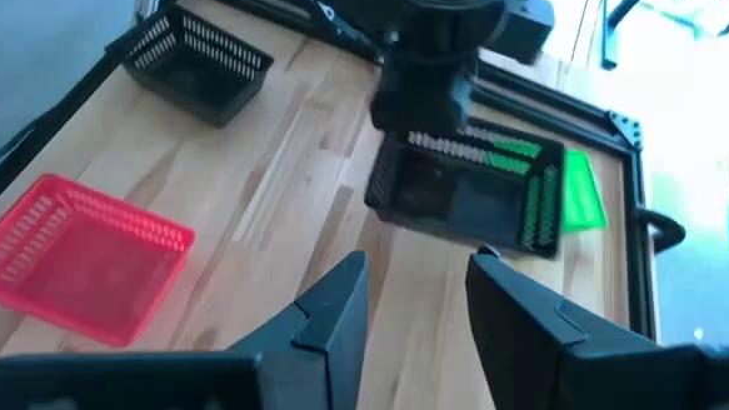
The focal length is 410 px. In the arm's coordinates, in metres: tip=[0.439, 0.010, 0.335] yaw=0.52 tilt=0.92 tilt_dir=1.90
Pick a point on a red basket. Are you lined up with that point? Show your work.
Red basket: at (80, 256)
Where the gripper would land if it went straight down: (307, 389)
Error right in the image ≈ -0.235 m
Error up in the image ≈ 0.113 m
Image right, in the arm's axes = (cos(yaw), sin(yaw)) = (cos(0.52), sin(0.52)) = (0.868, 0.497)
Image up, in the arm's axes = (-sin(yaw), cos(yaw)) = (-0.497, 0.868)
Move = error right * image right + error up * image up = -0.235 * (0.868, 0.497) + 0.113 * (-0.497, 0.868) = (-0.260, -0.019) m
New position = tip + move = (0.439, 0.010) + (-0.260, -0.019) = (0.179, -0.009) m
Length of the move = sqrt((-0.260)^2 + (-0.019)^2) = 0.261 m
Lined up (within 0.02 m)? 0.261 >= 0.02, so no
